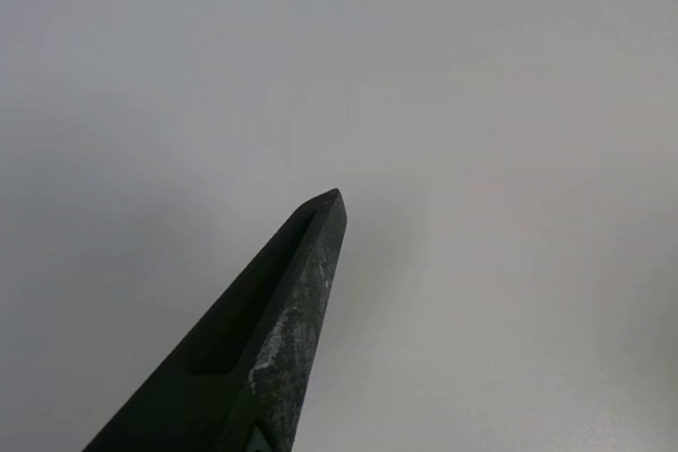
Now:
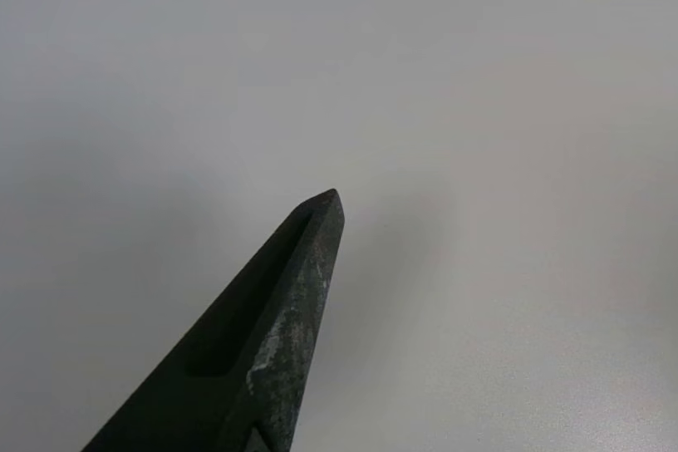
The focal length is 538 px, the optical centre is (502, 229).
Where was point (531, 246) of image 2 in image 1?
[516, 300]
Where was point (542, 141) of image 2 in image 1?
[529, 202]
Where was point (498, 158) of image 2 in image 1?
[487, 217]
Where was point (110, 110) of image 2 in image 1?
[130, 170]
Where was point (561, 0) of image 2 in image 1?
[548, 69]
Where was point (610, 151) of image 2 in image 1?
[591, 211]
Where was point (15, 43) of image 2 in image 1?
[46, 107]
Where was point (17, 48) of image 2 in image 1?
[47, 112]
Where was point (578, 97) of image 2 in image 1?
[563, 160]
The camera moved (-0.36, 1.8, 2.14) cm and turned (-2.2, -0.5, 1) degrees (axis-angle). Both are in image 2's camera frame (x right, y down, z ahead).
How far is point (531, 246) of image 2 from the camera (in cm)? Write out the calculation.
Same point in image 1: (516, 300)
Lens distortion: small
With the camera's turn undone = (516, 300) rotated by (2.2, 0.5, -1) degrees = (522, 279)
Parallax in y = 279 - 246 = 33 px
Pixels from centre = 279 - 229 = 50 px
Depth = (focal length × move down - pixels from centre × move ahead) / parallax = (538 × 1.8 - 50 × 2.14) / 33 = (968.4 - 107) / 33 = 861.4 / 33 = 26.1 cm
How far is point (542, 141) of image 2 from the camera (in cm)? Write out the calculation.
Same point in image 1: (529, 202)
Lens distortion: small
With the camera's turn undone = (529, 202) rotated by (2.2, 0.5, -1) degrees = (533, 181)
Parallax in y = 181 - 141 = 40 px
Pixels from centre = 181 - 229 = -48 px
Depth = (focal length × move down - pixels from centre × move ahead) / parallax = (538 × 1.8 - (-48) × 2.14) / 40 = (968.4 - (-102.72)) / 40 = 1071.12 / 40 = 26.8 cm
